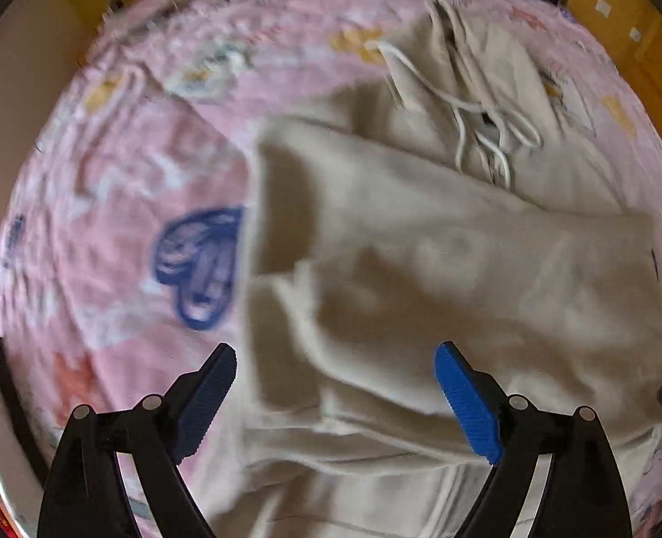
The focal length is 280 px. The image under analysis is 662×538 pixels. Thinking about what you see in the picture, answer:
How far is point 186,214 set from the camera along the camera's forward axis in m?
0.24

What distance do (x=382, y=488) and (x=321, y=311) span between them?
16.4 centimetres

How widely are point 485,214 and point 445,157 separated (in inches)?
2.52

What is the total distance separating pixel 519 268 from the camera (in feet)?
0.60

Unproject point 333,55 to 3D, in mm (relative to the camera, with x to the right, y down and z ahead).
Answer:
(3, -290, 293)

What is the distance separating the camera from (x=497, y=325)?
17.6 cm

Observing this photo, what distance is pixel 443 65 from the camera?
255 mm

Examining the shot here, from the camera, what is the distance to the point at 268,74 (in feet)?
0.96

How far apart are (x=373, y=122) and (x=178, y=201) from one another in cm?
21.0

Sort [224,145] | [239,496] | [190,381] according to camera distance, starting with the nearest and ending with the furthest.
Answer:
[190,381] < [239,496] < [224,145]

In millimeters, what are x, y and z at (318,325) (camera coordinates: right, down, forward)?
(-7, 32, 153)

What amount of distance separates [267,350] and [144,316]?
145mm

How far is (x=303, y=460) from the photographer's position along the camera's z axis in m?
0.16

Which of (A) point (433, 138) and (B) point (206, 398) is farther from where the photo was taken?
(A) point (433, 138)

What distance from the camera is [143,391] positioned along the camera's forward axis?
0.20m

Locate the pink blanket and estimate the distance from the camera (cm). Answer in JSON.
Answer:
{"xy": [118, 224], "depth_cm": 24.7}

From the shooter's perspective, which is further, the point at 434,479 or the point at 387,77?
the point at 387,77

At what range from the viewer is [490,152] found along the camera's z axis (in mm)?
222
